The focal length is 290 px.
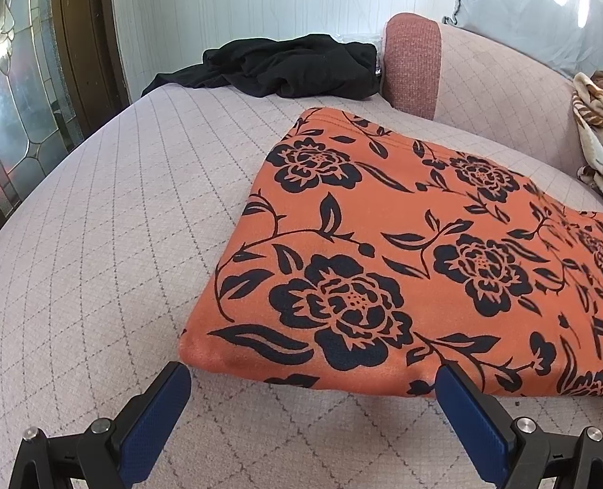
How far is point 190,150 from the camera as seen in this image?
1.087 feet

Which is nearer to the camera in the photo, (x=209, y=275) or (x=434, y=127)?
(x=209, y=275)

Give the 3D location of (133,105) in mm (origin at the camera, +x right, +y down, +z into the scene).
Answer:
(-356, -309, 490)

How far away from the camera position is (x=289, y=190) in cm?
20.9

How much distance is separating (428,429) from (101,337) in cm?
21.9

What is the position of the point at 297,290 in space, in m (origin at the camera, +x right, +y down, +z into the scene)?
(-0.002, 0.024, 0.151)

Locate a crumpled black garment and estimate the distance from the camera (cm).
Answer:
[284, 69], 41.1 cm

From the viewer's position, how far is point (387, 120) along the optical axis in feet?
1.381

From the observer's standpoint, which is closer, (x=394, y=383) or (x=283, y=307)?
(x=394, y=383)

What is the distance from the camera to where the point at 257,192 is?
0.211 metres

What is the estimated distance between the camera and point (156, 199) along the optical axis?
26.3cm

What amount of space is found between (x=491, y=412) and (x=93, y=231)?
325 mm

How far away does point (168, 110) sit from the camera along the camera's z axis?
43.7 cm

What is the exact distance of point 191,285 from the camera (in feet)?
0.629

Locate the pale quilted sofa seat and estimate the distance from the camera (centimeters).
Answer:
[91,221], 24.5 centimeters

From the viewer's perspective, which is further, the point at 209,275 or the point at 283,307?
the point at 209,275

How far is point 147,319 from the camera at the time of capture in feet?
0.563

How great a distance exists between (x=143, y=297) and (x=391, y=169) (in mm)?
227

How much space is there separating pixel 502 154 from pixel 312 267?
44.6 cm
